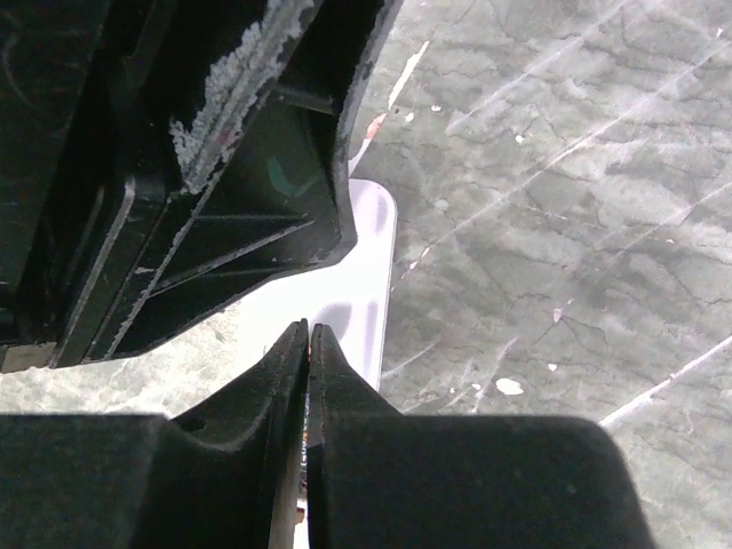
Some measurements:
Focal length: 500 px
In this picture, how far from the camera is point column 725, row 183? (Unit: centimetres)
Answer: 15.8 centimetres
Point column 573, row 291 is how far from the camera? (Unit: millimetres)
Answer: 166 millimetres
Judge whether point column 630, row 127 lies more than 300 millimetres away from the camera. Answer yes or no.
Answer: no
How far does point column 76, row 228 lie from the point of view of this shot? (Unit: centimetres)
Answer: 6.9 centimetres
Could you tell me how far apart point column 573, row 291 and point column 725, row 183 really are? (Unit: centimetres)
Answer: 5.4 centimetres
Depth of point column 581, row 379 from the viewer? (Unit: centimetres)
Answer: 16.7 centimetres
